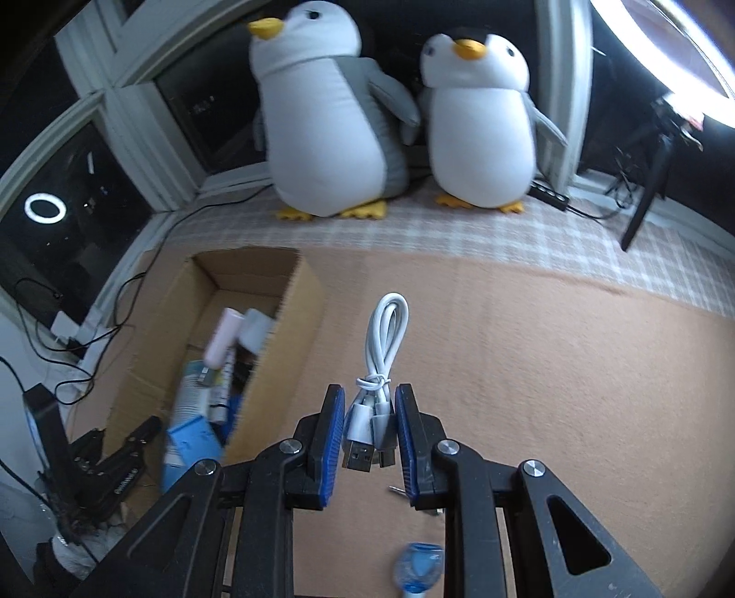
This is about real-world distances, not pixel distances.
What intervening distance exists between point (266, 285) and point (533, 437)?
0.28 metres

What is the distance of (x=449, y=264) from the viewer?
0.862 ft

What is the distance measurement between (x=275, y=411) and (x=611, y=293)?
0.33 metres

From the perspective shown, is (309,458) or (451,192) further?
(451,192)

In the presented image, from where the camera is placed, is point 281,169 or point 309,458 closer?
point 309,458

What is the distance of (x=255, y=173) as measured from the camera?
0.45 m

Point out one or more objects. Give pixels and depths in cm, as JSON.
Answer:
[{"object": "checked cloth", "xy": [573, 239], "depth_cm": 24.9}]

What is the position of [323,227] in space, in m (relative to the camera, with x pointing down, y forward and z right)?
(-0.113, 0.334, -0.055)

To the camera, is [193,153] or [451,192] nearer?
[451,192]

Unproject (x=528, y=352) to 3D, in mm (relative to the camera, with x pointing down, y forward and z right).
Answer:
(26, 203, 129)

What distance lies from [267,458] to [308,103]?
0.30 metres

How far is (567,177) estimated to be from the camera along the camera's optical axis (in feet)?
0.89

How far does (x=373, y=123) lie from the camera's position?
0.810 ft

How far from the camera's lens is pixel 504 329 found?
0.22 metres

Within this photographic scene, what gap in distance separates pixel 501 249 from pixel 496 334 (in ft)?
0.33

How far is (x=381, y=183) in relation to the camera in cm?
29.6

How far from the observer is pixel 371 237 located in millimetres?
306

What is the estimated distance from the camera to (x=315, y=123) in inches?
9.19
